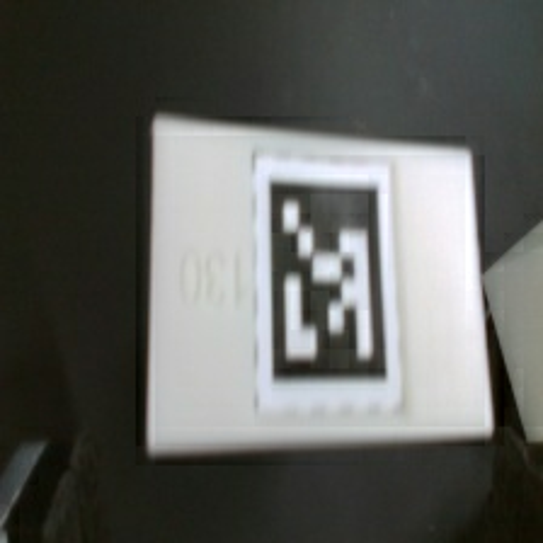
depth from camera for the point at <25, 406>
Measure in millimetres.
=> 159 mm
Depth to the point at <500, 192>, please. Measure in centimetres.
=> 21.9 cm
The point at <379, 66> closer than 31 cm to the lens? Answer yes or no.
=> yes
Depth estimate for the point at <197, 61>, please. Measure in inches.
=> 7.6 in
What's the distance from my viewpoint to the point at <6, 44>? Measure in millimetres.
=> 174 mm
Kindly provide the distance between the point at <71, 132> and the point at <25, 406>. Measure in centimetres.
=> 7.0 cm
